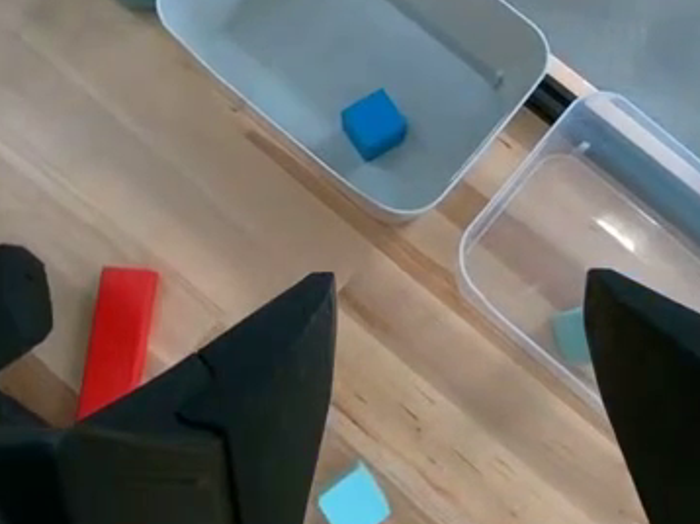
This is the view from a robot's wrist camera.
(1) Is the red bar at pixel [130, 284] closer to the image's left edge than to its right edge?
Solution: yes
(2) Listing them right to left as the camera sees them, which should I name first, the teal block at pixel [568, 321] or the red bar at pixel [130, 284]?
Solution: the teal block
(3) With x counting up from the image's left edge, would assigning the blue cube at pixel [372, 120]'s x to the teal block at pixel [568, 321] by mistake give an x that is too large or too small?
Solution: too small
